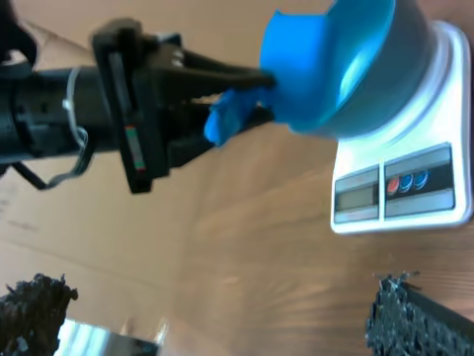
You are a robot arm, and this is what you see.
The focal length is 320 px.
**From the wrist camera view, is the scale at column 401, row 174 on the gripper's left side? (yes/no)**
No.

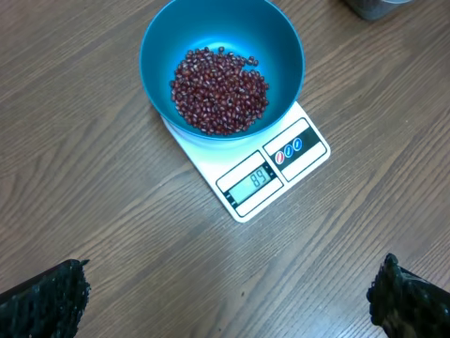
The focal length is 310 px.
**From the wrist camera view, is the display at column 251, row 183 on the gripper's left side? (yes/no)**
No.

